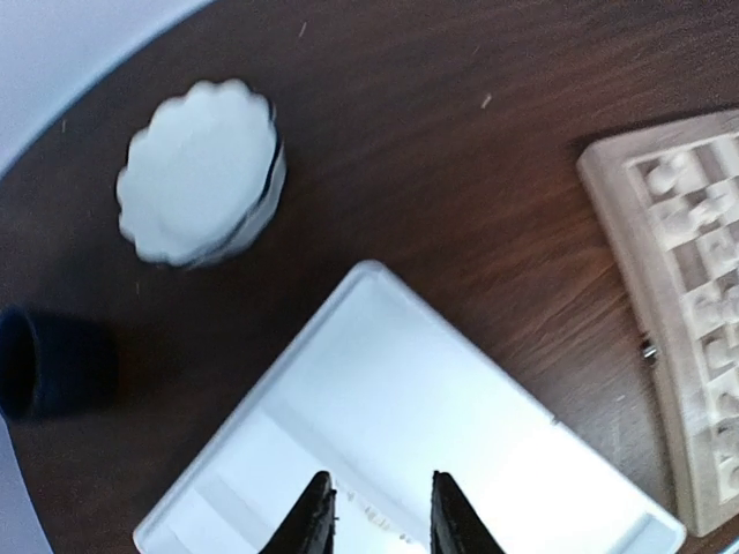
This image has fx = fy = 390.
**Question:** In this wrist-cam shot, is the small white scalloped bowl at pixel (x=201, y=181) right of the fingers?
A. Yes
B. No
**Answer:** B. No

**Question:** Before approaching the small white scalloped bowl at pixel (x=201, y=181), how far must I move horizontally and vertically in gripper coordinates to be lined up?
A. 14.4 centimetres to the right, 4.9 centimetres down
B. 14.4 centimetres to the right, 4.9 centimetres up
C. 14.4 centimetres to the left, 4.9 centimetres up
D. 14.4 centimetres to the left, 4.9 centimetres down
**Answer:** C. 14.4 centimetres to the left, 4.9 centimetres up

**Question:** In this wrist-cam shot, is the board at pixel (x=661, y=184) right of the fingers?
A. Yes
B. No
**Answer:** A. Yes

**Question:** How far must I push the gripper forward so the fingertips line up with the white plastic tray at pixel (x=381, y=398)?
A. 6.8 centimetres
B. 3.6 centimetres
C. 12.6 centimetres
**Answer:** C. 12.6 centimetres

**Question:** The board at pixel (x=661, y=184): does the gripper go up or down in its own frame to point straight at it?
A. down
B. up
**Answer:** B. up

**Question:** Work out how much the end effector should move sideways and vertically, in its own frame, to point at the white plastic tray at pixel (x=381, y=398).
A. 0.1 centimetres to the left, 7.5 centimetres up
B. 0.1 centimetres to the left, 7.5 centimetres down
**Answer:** B. 0.1 centimetres to the left, 7.5 centimetres down

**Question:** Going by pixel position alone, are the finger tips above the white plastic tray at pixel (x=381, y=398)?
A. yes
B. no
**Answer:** B. no

